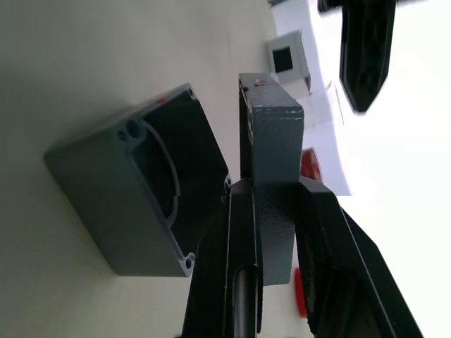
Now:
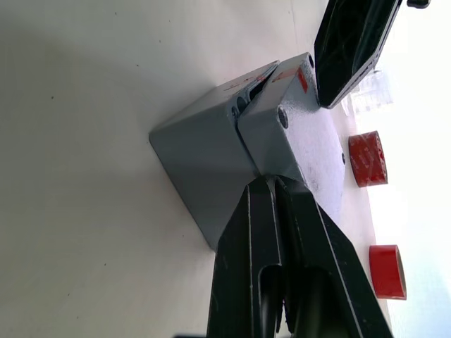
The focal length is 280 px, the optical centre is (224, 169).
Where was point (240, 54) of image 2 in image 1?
[162, 74]
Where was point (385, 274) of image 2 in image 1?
hidden
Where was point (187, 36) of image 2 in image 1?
[99, 54]
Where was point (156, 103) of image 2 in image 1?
[56, 124]
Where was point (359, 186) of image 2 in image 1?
hidden
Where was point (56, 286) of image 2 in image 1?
out of view
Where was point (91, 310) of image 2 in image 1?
out of view
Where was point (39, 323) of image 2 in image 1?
out of view
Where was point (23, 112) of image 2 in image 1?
out of view
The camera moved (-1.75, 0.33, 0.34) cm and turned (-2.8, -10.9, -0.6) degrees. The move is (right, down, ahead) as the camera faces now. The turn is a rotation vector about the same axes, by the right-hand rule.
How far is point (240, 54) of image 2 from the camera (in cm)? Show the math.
In image 1: (162, 74)
Lens distortion: small
Without the rotation = (162, 74) rotated by (2.8, 10.9, 0.6) degrees = (217, 60)
Parallax in x = 217 - 240 = -23 px
Pixels from centre = 217 - 224 = -7 px
Depth = (focal length * move right - pixels from centre * move ahead) / parallax = (280 * (-1.75) - (-7) * 0.34) / (-23) = (-490 - (-2.38)) / (-23) = -487.62 / (-23) = 21.2 cm
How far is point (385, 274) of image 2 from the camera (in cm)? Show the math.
In image 1: hidden, so can't triangulate
Estimated depth: about 45.5 cm
